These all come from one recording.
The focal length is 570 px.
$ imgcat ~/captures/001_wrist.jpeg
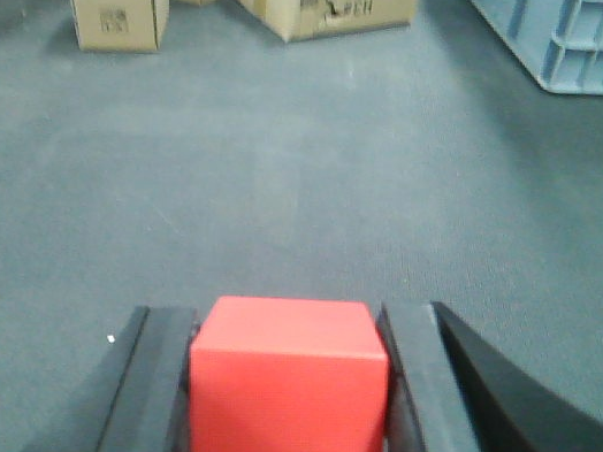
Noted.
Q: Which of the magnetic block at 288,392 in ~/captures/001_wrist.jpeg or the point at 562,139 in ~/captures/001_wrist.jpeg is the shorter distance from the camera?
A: The magnetic block at 288,392 in ~/captures/001_wrist.jpeg.
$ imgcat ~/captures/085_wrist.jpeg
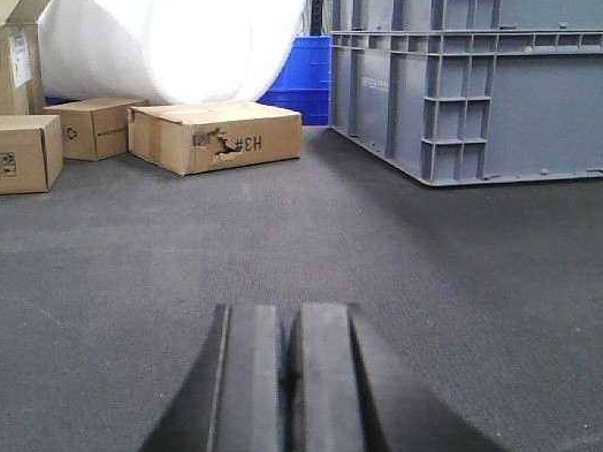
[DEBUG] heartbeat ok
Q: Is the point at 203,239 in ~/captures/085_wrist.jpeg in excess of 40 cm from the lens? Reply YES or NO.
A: YES.
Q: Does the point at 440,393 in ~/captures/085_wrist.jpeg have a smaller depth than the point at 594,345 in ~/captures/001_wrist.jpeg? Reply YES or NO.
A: YES.
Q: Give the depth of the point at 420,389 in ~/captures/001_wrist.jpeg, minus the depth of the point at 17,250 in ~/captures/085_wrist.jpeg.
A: -53.3 cm.
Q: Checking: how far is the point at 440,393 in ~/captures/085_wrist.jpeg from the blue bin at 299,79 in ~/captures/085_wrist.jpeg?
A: 129.5 cm.
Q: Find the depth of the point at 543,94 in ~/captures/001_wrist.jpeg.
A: 76.3 cm.
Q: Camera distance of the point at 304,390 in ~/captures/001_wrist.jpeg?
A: 9.7 cm.
